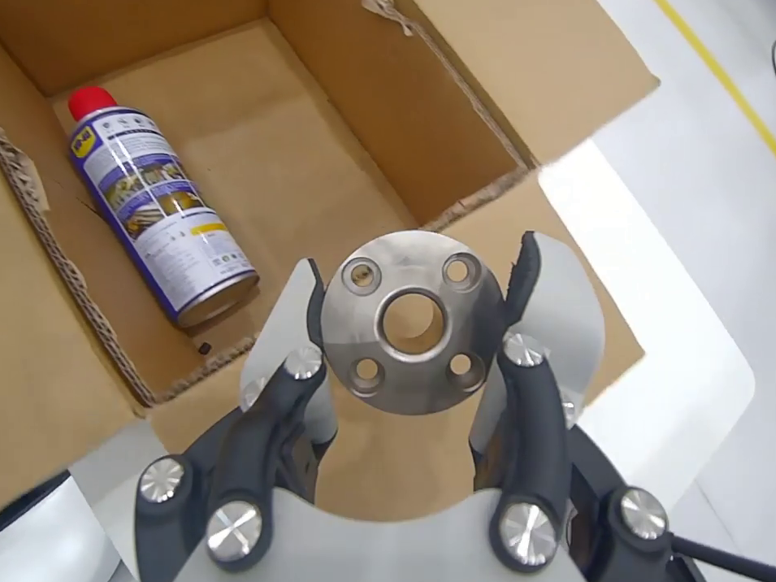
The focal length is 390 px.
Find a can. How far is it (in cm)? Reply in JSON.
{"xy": [178, 242], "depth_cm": 25.3}
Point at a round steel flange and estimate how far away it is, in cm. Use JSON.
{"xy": [423, 373], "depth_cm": 10.9}
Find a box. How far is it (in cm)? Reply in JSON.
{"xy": [355, 42], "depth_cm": 29.3}
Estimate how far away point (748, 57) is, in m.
1.806
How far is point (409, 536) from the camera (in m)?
0.058
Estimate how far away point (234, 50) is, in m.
0.365
